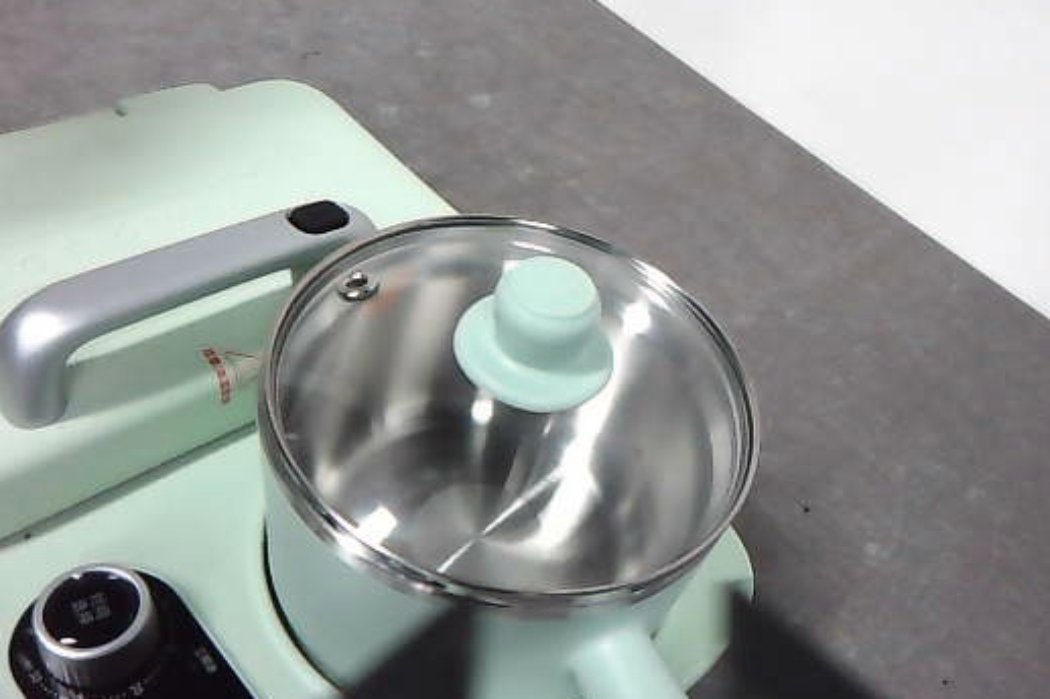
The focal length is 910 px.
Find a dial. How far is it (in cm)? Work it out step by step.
Position in the image: (92, 618)
Edges: (81, 567), (110, 685)
Apparent span = sqrt((110 - 81)^2 + (685 - 567)^2) = 122 px
True span: about 3.8 cm
Distance from the camera = focal length * true span / apparent span = 910 * 3.8 / 122 = 28.3 cm
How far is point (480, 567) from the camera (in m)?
0.332
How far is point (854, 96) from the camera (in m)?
0.693
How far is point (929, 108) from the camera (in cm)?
65.8
